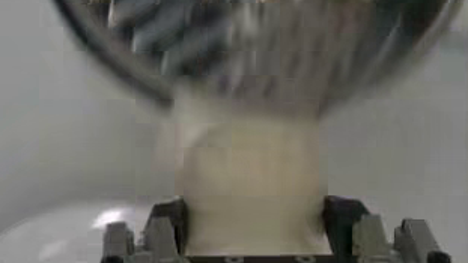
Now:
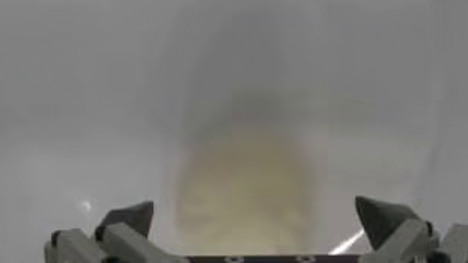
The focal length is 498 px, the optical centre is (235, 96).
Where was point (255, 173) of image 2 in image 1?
out of view
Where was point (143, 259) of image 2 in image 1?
on the gripper
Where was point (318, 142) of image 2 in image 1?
out of view
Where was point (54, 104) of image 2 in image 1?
out of view
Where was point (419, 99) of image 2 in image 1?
out of view
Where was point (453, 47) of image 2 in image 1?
out of view
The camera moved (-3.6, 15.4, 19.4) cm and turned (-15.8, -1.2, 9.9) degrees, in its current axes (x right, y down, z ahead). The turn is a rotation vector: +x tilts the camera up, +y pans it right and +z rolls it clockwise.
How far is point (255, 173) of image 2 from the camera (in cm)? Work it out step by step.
In image 1: out of view, so can't triangulate
Depth by eye ≈ 30.3 cm
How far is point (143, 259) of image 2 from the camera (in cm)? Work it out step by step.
In image 1: it moves with the camera, so can't triangulate
Depth by eye ≈ 15.4 cm
